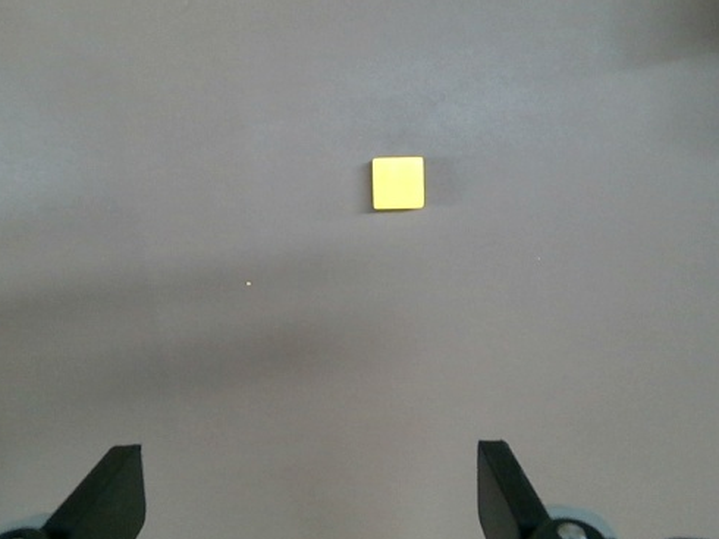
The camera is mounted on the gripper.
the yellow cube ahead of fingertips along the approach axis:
0.405 metres
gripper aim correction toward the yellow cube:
Right 0.063 metres and up 0.084 metres
